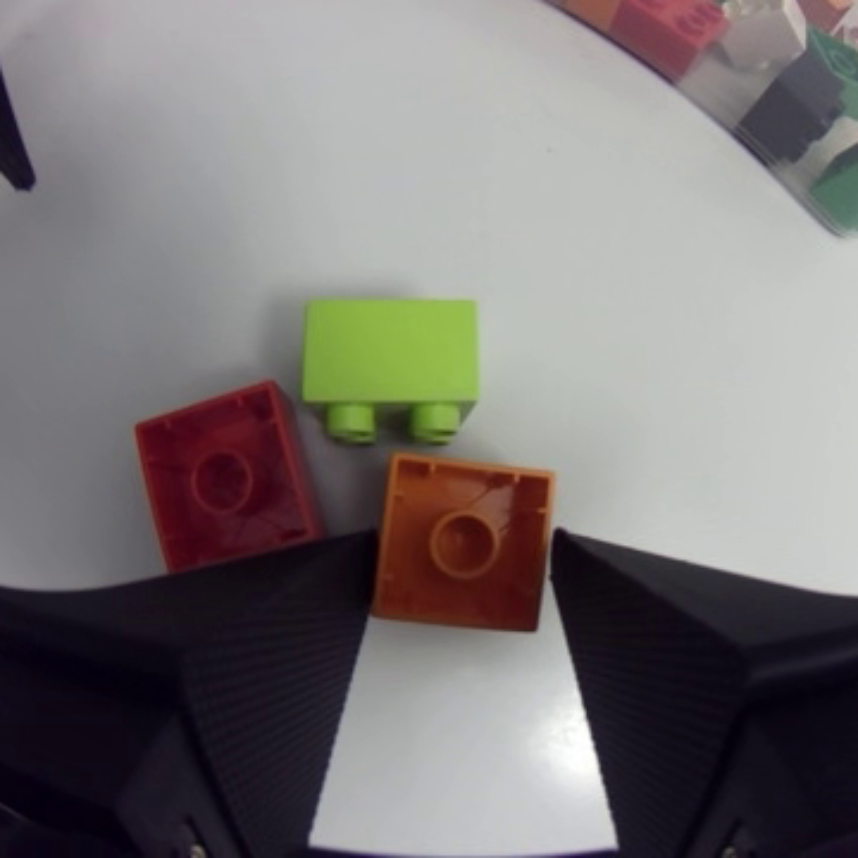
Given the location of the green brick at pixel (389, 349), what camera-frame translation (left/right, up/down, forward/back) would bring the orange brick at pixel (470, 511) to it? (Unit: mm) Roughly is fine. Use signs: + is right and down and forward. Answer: (-14, -33, -22)
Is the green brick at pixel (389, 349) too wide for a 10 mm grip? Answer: Yes.
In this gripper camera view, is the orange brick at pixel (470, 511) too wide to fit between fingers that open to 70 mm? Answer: No.
